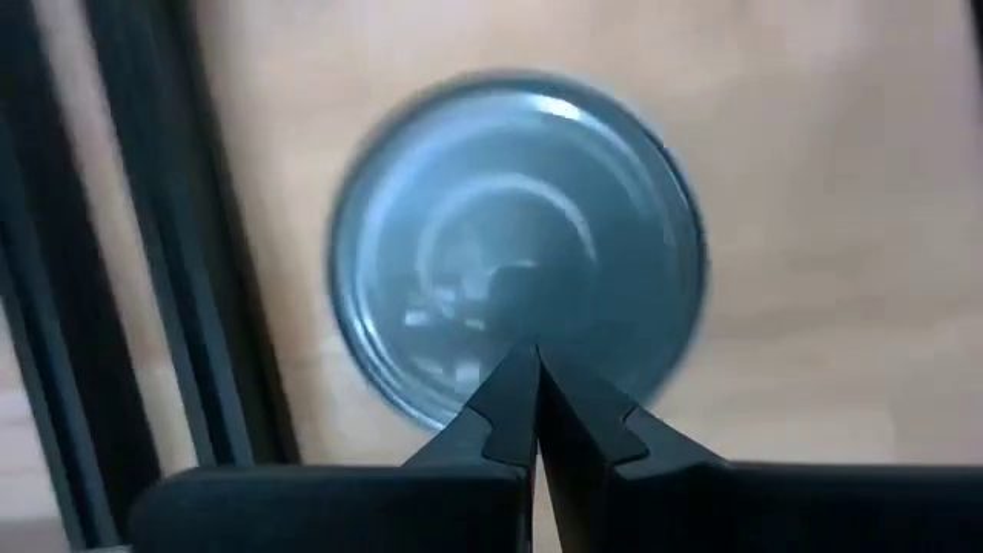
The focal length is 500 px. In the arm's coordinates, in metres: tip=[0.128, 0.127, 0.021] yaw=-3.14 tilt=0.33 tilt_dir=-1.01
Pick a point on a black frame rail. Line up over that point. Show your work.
Black frame rail: at (66, 331)
Where the gripper would land: (551, 338)
Error right in the picture ~ -0.152 m
Error up in the picture ~ 0.001 m
Picture right, in the arm's axes = (cos(yaw), sin(yaw)) = (cos(-3.14), sin(-3.14)) = (-1.000, -0.002)
Picture up, in the arm's axes = (-sin(yaw), cos(yaw)) = (0.002, -1.000)
Move = error right * picture right + error up * picture up = -0.152 * (-1.000, -0.002) + 0.001 * (0.002, -1.000) = (0.152, -0.001) m
Goal = tip + move = (0.128, 0.127) + (0.152, -0.001) = (0.280, 0.126) m
Distance to move = sqrt(0.152**2 + (-0.001)**2) = 0.152 m
Already lined up (within 0.02 m)? 0.152 >= 0.02, so no
